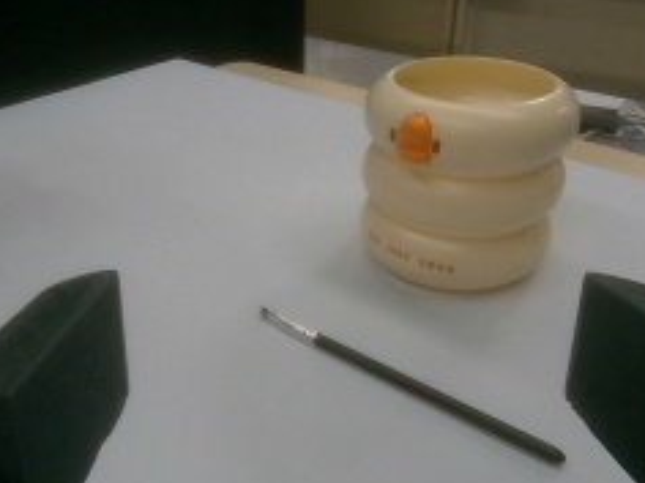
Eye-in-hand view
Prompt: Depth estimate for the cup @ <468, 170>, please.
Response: 0.273 metres

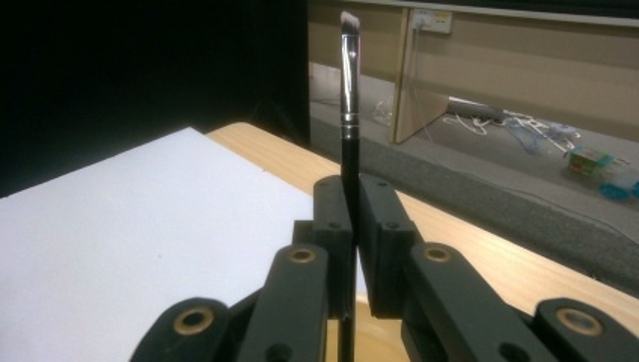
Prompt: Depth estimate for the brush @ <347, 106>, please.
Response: 0.086 metres

